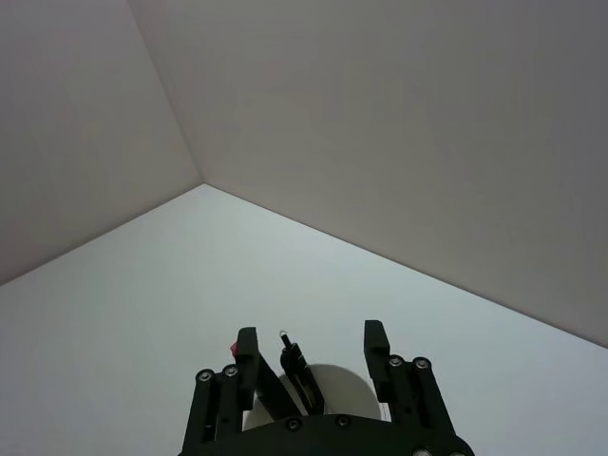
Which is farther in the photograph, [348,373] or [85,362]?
[85,362]

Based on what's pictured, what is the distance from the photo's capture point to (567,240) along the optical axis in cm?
31.3

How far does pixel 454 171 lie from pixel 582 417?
22.9 centimetres

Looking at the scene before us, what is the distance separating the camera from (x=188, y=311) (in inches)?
20.72

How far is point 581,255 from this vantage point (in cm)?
31.0

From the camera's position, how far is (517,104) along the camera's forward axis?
288mm

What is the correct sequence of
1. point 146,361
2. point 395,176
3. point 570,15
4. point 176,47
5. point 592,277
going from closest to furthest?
point 570,15, point 592,277, point 395,176, point 146,361, point 176,47

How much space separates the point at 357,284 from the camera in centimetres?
49.0

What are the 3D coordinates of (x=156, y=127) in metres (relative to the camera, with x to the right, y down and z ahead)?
(-0.313, -0.217, 0.802)

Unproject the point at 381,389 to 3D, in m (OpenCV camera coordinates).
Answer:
(0.030, 0.061, 0.141)

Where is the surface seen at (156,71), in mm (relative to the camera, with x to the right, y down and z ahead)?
(-301, -325, 770)

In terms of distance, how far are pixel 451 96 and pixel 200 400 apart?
310 millimetres

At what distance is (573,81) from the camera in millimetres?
253

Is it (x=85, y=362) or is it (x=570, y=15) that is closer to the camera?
(x=570, y=15)

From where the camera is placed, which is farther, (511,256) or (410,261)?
(410,261)

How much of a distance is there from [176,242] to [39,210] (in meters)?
0.28

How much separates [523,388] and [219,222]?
54.5cm

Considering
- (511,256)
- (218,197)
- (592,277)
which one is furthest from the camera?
(218,197)

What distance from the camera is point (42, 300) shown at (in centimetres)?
64.5

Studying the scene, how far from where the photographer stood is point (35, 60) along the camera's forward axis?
640 mm

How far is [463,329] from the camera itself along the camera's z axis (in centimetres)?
39.1

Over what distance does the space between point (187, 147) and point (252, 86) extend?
368mm

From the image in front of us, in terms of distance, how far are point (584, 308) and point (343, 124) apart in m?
0.31
